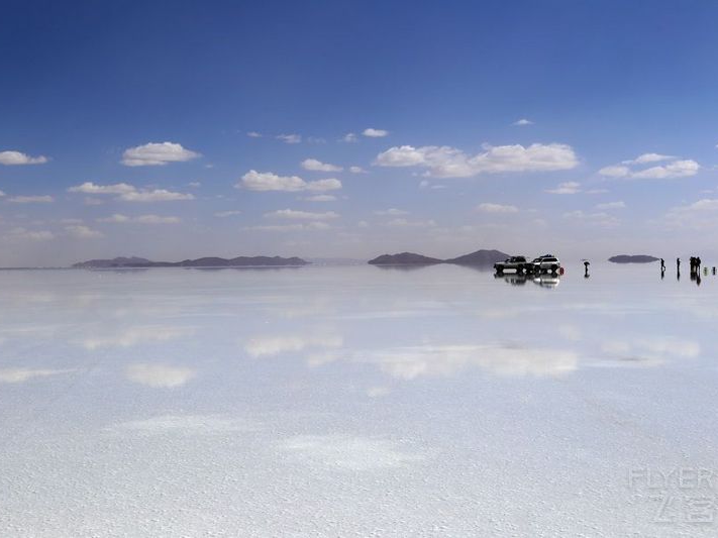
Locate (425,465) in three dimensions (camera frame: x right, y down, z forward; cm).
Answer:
(56, 165, 641)

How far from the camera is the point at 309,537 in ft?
15.8

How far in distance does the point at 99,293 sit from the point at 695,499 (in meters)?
34.2

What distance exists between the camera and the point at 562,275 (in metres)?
66.4

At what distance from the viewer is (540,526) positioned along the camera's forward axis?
16.3 ft

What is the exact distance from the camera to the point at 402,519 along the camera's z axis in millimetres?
5109

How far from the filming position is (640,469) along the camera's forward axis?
6.24 meters

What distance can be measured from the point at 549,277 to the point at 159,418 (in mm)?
54606

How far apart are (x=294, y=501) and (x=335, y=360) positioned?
23.7ft

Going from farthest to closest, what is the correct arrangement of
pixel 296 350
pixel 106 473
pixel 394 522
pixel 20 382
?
pixel 296 350
pixel 20 382
pixel 106 473
pixel 394 522

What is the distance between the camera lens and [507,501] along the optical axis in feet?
18.0

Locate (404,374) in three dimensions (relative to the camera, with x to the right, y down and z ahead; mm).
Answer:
(672, 1569, 11328)

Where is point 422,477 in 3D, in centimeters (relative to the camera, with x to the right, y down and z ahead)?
(50, 165, 605)

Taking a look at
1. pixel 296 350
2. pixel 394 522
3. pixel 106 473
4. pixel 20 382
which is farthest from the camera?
pixel 296 350

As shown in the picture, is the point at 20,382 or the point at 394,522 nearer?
the point at 394,522

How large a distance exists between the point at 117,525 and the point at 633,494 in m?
3.65

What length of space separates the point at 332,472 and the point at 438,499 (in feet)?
3.49

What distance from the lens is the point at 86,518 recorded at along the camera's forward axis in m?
5.17

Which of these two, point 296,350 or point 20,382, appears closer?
point 20,382

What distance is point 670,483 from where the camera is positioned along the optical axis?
5845 millimetres

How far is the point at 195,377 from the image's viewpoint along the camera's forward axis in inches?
441

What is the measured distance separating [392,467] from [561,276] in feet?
194

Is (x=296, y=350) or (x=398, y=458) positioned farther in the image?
(x=296, y=350)
